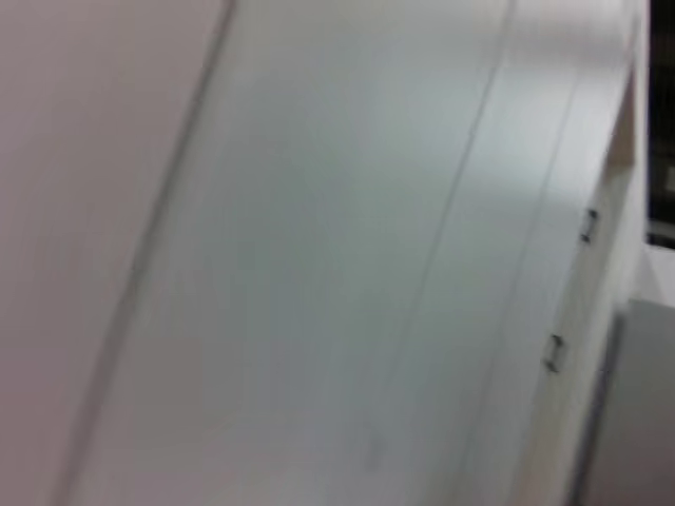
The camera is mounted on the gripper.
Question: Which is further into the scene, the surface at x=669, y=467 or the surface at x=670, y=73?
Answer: the surface at x=670, y=73

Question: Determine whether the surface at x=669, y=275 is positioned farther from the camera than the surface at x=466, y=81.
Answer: yes

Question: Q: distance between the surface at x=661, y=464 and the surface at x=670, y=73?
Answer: approximately 1.94 m

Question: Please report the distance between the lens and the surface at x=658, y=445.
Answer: approximately 1.66 m

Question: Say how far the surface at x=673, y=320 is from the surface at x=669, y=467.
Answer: approximately 0.38 m

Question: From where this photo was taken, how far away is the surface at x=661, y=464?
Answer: approximately 1.65 m

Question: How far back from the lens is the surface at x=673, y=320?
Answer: approximately 1.72 m

